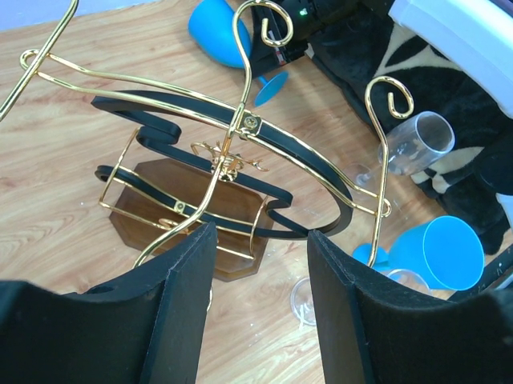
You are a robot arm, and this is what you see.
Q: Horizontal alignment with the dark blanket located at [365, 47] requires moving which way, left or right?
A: right
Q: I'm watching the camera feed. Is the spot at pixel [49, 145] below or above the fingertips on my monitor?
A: above
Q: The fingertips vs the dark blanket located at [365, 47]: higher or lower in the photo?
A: lower
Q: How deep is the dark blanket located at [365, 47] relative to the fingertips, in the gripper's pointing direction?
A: 0.395 meters
